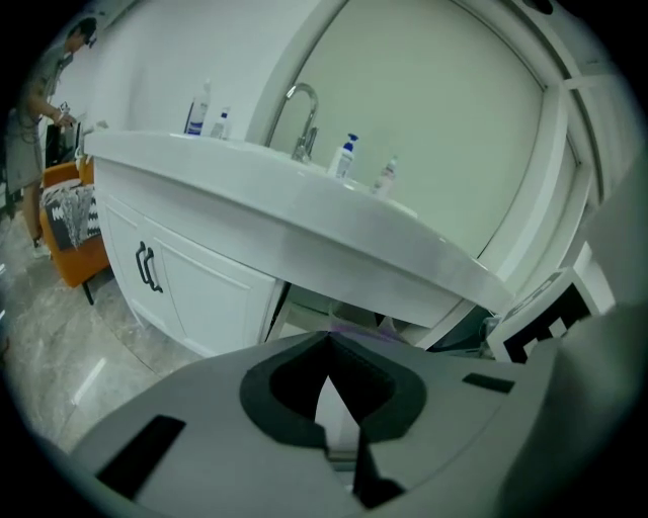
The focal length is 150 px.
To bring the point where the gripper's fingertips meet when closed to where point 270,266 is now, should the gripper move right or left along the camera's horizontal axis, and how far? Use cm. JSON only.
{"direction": "left", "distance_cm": 7.9}

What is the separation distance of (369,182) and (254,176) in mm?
716

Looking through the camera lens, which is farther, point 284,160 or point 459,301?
point 459,301

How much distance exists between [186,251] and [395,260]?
0.290m

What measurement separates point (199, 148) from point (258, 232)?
106 mm

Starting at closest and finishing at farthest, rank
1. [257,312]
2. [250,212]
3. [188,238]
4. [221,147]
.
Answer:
1. [221,147]
2. [250,212]
3. [188,238]
4. [257,312]

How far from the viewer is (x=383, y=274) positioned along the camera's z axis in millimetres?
183

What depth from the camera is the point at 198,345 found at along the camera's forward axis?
0.350 metres

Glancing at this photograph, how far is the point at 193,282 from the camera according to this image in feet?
0.732

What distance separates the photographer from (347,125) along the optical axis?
578mm

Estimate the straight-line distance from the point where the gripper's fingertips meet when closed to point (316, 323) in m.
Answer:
0.183

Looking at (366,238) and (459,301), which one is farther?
(459,301)

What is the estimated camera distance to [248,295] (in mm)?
221

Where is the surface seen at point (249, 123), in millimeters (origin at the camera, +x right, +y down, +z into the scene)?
(-302, -530, 455)

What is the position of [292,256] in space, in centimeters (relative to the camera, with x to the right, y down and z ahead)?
(-4.0, -0.1, 18.2)

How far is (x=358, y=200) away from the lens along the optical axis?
113 millimetres

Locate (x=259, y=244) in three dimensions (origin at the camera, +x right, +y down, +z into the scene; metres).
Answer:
(-0.080, -0.015, 0.177)

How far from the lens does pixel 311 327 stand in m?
0.285

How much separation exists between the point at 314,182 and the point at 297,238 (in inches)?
2.91

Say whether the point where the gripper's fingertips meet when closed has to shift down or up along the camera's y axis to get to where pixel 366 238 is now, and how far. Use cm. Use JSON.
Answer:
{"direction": "up", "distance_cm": 6.9}

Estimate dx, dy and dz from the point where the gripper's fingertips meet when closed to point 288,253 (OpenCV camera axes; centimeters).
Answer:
(-5.3, -5.8, 7.0)

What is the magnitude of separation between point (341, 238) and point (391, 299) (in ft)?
0.439

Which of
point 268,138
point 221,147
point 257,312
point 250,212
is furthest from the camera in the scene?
point 268,138

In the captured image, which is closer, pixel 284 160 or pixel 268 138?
pixel 284 160

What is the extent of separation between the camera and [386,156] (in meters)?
0.630

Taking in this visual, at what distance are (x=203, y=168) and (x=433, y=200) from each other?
37.50 inches

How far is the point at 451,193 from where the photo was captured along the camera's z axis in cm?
67.4
